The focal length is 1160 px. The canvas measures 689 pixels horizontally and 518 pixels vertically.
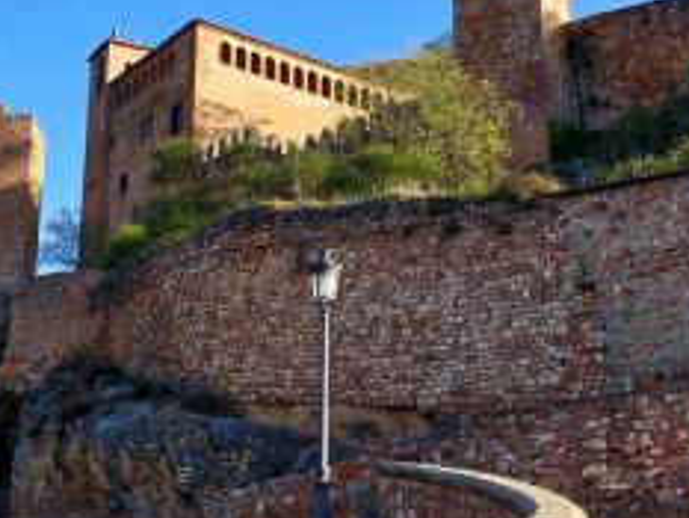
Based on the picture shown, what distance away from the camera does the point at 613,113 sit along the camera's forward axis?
1293 inches

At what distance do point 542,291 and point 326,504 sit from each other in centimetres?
1086

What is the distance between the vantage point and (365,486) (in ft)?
46.0

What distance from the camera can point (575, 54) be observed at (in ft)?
110

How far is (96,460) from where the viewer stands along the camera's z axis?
23375 mm

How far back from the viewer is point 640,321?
20975 millimetres

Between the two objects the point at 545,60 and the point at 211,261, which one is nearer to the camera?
the point at 211,261

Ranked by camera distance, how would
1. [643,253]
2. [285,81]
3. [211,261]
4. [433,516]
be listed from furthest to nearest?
1. [285,81]
2. [211,261]
3. [643,253]
4. [433,516]

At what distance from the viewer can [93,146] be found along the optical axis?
143 feet

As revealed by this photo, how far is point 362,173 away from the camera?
30.1 metres

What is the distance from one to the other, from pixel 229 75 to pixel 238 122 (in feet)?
5.77

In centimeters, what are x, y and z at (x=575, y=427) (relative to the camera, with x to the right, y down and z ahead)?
(290, 213, 1508)

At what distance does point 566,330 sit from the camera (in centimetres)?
2140

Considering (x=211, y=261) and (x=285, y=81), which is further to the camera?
(x=285, y=81)

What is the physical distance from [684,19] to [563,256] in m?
13.6

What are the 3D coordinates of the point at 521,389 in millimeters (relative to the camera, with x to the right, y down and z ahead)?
(3167, 2337, 21347)

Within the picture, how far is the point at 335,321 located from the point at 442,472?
11.9m

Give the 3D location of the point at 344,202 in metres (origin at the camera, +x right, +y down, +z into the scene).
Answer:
(-0.02, -1.23, 25.36)

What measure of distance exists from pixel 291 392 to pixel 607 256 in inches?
266

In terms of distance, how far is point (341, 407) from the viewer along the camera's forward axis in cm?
2259

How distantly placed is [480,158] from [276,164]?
6.69 m

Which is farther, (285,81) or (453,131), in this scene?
(285,81)

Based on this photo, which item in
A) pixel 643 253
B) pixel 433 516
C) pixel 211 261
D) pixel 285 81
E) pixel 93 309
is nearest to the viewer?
pixel 433 516
